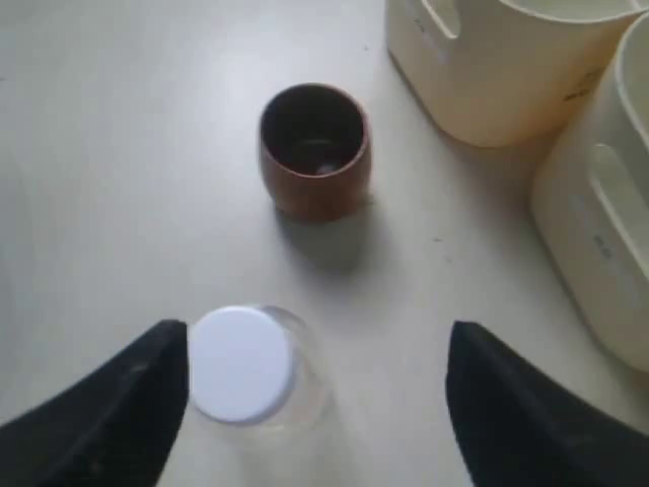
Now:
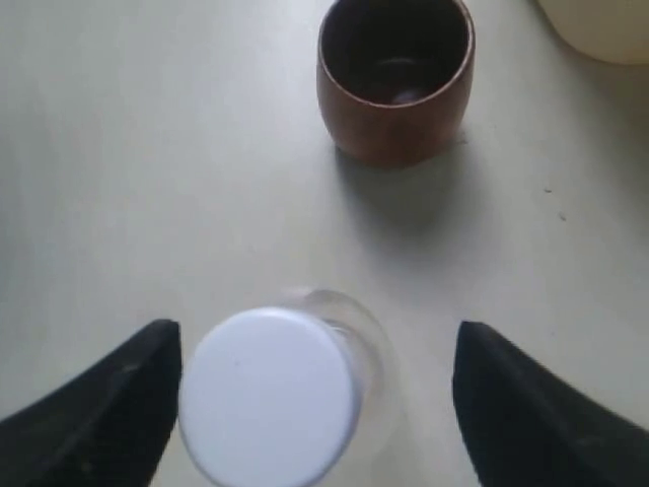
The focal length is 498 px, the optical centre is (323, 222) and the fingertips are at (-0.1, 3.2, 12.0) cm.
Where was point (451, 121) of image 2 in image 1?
[359, 187]
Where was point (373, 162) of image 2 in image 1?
[304, 219]
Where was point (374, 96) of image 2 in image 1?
[301, 169]
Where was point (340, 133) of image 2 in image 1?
[278, 196]
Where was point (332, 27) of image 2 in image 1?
[269, 117]
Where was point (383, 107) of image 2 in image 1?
[308, 177]
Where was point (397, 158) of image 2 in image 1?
[321, 216]
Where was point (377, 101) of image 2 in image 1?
[304, 173]
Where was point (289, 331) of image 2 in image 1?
[254, 321]
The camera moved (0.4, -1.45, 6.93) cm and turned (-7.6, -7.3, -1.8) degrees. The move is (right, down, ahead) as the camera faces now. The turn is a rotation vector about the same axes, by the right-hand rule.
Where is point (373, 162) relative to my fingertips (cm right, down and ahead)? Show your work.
Same point in image 1: (304, 219)
Lens distortion: small
Corrected for the turn = (304, 219) rotated by (7.6, 7.3, 1.8) degrees = (369, 153)
Disparity in y = 153 − 162 = -9 px, too small to triangulate
Depth by eye ≈ 25.5 cm
Right of the camera = (x − centre x) × depth ÷ focal length = (373 − 323) × 25.5 ÷ 498 = 2.6 cm
Down from the camera = (y − centre y) × depth ÷ focal length = (162 − 222) × 25.5 ÷ 498 = -3.1 cm
From the fingertips = (right, down, depth) − fingertips = (2.6, -3.1, 25.5) − (-0.1, 3.2, 12.0) = (2.7, -6.3, 13.5) cm
Is that point where the fingertips would close? no
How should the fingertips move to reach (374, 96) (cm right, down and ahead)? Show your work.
Same point in image 1: (301, 169)
Lens distortion: small
Corrected for the turn = (301, 169) rotated by (7.6, 7.3, 1.8) degrees = (368, 101)
Disparity in x = 368 − 374 = -6 px, too small to triangulate
Depth by eye ≈ 27.9 cm
Right of the camera = (x − centre x) × depth ÷ focal length = (374 − 323) × 27.9 ÷ 498 = 2.9 cm
Down from the camera = (y − centre y) × depth ÷ focal length = (96 − 222) × 27.9 ÷ 498 = -7.1 cm
From the fingertips = (right, down, depth) − fingertips = (2.9, -7.1, 27.9) − (-0.1, 3.2, 12.0) = (3.0, -10.3, 15.9) cm
Is that point where the fingertips would close? no
